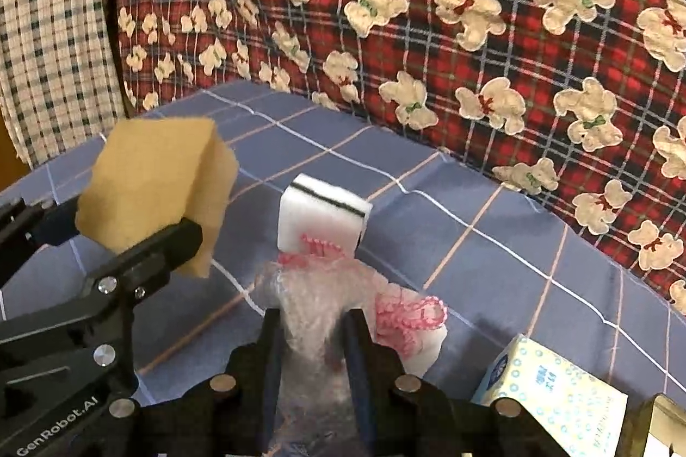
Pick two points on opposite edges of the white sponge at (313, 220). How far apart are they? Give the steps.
Actual size ~ 5.5 cm
Opposite edges: (279, 208), (361, 237)
Size in the image = sqrt((361 - 279)**2 + (237 - 208)**2) = 87 px
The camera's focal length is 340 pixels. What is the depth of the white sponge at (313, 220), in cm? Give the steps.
Depth = focal length * actual size / size in the image = 340 * 5.5 / 87 = 21.5 cm
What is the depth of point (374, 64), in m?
0.34
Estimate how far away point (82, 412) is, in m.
0.07
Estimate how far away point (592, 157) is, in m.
0.23
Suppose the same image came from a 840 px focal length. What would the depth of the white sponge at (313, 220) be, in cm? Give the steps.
Depth = focal length * actual size / size in the image = 840 * 5.5 / 87 = 53.1 cm
